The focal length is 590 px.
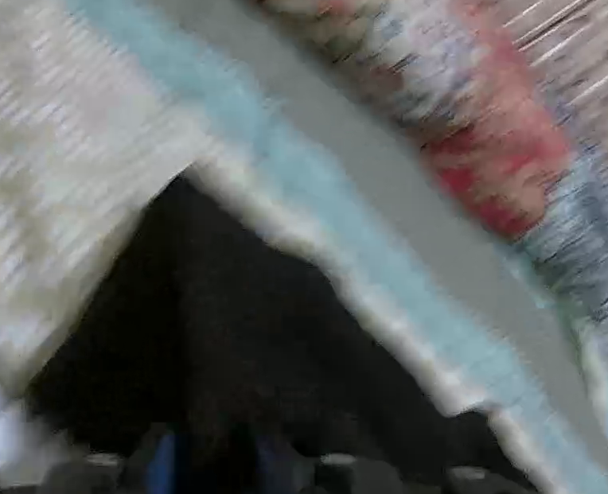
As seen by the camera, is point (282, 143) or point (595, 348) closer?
point (282, 143)

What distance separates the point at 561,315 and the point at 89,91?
33.04 inches

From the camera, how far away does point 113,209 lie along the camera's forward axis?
0.902 ft

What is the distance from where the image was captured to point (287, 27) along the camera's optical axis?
0.622 meters

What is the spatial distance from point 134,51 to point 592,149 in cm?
103.8

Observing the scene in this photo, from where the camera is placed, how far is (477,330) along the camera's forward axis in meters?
0.606

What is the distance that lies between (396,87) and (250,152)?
1.019ft

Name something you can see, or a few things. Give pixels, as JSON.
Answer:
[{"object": "black pants", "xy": [228, 321]}]

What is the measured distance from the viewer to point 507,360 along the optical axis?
0.626 metres

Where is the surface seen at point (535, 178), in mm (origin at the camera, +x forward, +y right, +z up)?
(798, 331, 100)

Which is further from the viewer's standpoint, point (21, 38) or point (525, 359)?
point (525, 359)

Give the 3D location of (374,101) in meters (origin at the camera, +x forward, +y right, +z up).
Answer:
(0.695, 0.087, 0.174)

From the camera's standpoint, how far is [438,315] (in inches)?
21.49

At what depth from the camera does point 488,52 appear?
2.442 ft

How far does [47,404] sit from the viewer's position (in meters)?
0.191

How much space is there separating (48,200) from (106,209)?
0.114 feet

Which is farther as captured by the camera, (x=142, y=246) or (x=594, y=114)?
(x=594, y=114)

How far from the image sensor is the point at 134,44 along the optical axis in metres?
0.395
